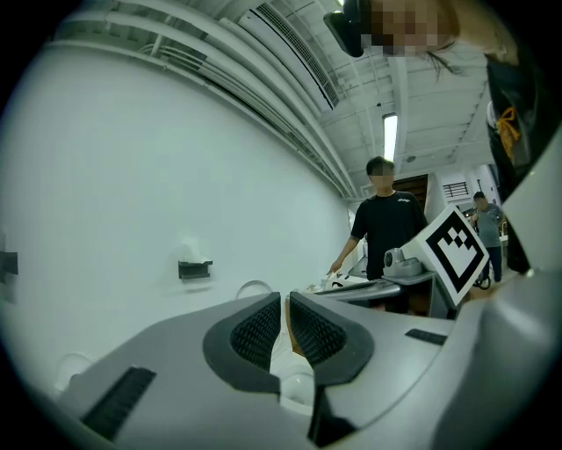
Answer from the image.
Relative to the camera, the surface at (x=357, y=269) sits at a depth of 13 ft.
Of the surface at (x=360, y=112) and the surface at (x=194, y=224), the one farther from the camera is the surface at (x=360, y=112).
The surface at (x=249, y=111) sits 4 ft from the camera.
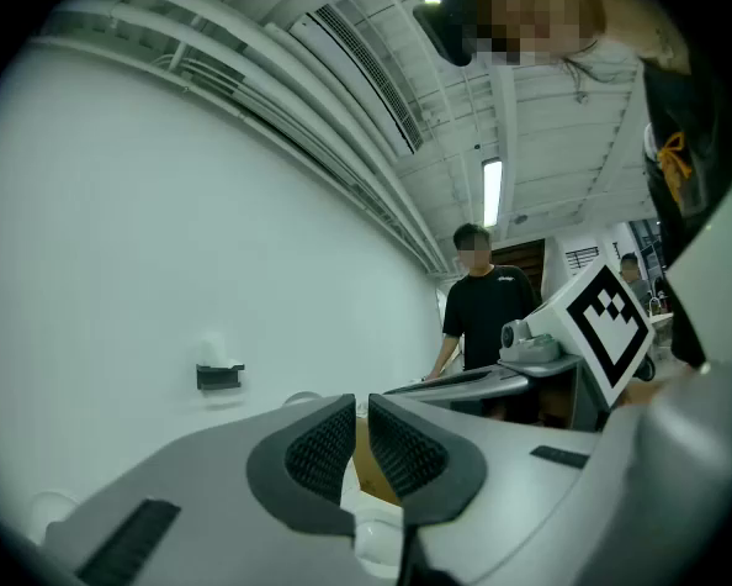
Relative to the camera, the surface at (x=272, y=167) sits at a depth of 3 ft.
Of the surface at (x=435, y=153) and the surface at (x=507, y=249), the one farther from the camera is the surface at (x=507, y=249).
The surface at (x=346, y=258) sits 5 ft from the camera.
